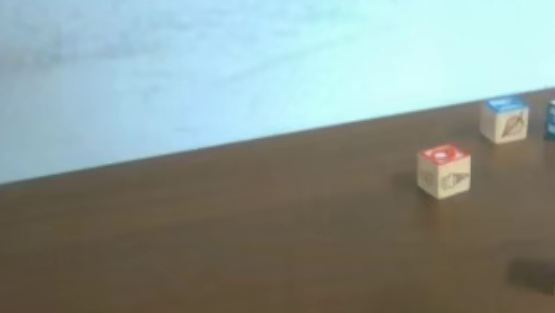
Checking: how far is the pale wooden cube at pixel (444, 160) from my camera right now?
Roughly 0.452 m.

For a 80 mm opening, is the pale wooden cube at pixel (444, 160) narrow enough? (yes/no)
Yes.

